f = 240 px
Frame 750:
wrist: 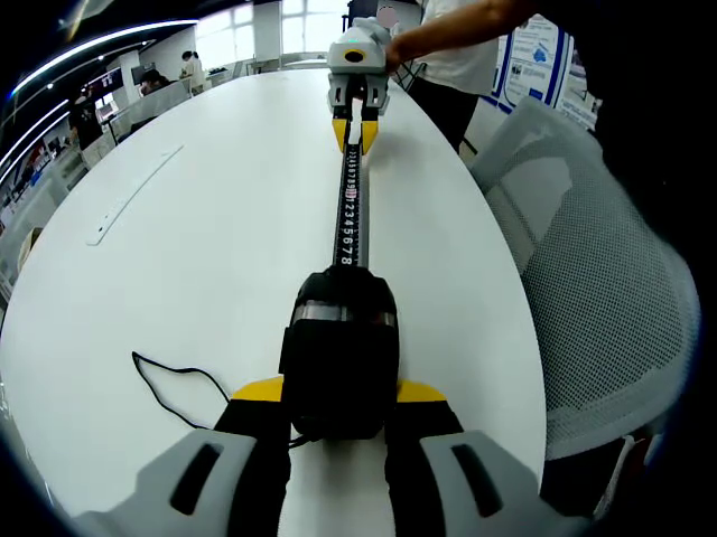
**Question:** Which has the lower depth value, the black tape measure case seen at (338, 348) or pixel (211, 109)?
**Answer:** black tape measure case seen at (338, 348)

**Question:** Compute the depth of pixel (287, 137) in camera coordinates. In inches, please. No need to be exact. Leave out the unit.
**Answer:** 14

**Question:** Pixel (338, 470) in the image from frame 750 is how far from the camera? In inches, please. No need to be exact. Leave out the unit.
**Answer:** 4

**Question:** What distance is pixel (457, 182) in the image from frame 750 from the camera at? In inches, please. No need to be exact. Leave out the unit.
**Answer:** 12

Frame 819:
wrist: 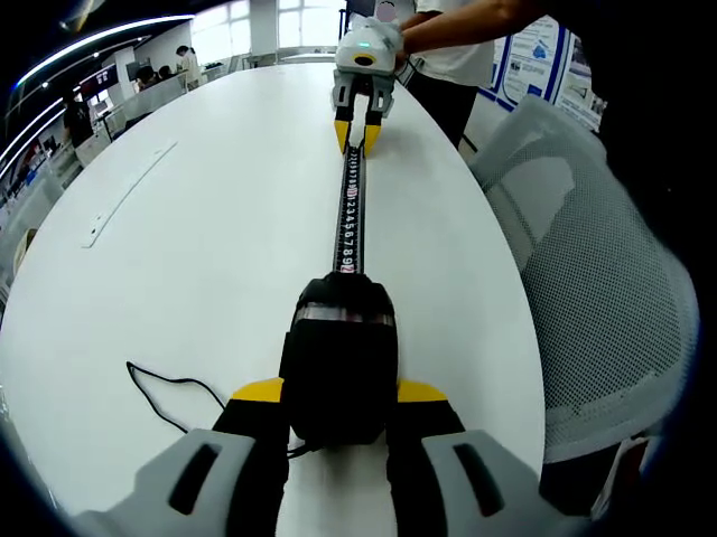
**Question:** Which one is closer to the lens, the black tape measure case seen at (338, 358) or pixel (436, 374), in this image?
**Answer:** black tape measure case seen at (338, 358)

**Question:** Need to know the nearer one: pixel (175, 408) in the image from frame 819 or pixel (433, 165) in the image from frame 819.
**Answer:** pixel (175, 408) in the image from frame 819

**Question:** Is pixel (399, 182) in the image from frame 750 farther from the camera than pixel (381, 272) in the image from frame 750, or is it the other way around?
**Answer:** pixel (399, 182) in the image from frame 750

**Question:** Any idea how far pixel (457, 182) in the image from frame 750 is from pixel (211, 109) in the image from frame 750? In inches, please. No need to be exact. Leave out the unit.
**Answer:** 32

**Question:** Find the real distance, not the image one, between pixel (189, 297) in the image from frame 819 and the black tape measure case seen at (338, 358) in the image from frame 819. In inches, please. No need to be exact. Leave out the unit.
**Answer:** 6

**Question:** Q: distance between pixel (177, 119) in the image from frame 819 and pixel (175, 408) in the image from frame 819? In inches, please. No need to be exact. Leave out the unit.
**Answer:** 31

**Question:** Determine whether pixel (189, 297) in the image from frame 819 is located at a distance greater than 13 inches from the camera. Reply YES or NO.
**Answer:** NO.

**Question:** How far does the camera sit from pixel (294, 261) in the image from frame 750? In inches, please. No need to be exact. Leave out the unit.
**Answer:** 8

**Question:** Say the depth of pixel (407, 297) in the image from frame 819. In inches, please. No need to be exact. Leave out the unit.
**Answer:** 7

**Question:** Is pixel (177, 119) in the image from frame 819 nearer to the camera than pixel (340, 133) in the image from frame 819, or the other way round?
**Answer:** pixel (340, 133) in the image from frame 819

